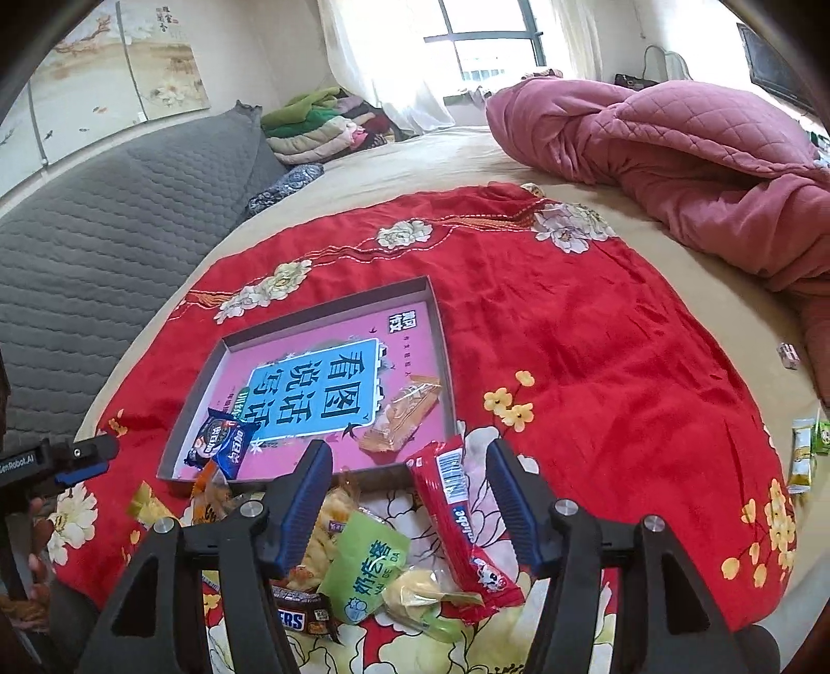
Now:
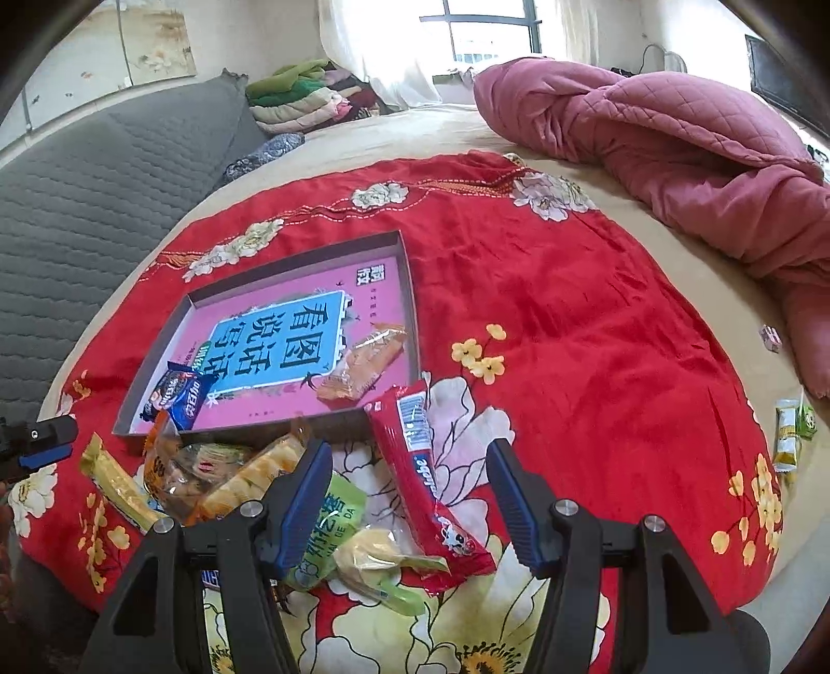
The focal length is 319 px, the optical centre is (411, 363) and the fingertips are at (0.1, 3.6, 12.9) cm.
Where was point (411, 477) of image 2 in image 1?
[450, 526]
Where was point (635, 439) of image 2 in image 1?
[654, 477]
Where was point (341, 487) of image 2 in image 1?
[386, 533]
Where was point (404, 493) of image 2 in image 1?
[444, 540]
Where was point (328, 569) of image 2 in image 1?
[375, 605]
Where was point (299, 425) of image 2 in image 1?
[345, 479]
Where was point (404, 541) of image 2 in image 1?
[445, 580]
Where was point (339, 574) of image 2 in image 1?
[385, 609]
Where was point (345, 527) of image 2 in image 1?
[392, 569]
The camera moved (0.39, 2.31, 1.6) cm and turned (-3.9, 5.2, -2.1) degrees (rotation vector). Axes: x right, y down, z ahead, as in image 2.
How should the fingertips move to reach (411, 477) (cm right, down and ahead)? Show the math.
Match in image 1: (450, 526)
Lens distortion: too large to triangulate
Estimated depth ≈ 14.6 cm
Right of the camera ≈ 0.0 cm
Down from the camera ≈ 5.5 cm
From the fingertips = (right, down, depth) − fingertips = (0.0, 5.5, 14.6) − (0.1, 3.6, 12.9) = (-0.1, 1.9, 1.7) cm
Between the fingers? no
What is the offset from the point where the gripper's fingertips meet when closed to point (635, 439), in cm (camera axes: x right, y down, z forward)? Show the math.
Match in image 1: (654, 477)
Lens distortion: too large to triangulate
Estimated depth ≈ 16.3 cm
Right of the camera ≈ 14.3 cm
Down from the camera ≈ 4.9 cm
From the fingertips = (right, down, depth) − fingertips = (14.3, 4.9, 16.3) − (0.1, 3.6, 12.9) = (14.2, 1.3, 3.4) cm
Between the fingers? no
